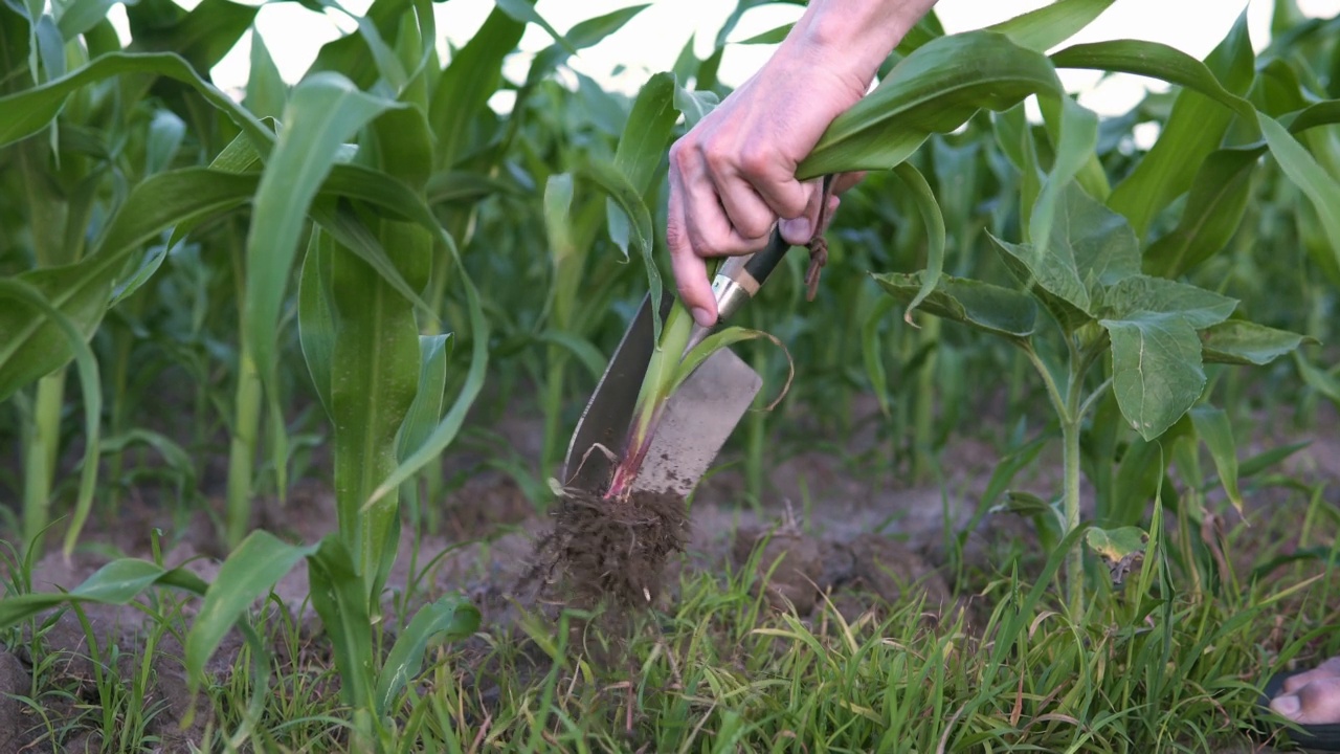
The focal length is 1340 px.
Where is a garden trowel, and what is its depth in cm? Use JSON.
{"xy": [688, 404], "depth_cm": 75.2}
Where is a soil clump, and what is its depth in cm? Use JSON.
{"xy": [610, 549], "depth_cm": 69.2}
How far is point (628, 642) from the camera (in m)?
0.692
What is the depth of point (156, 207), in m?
0.577
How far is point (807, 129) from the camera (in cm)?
64.6
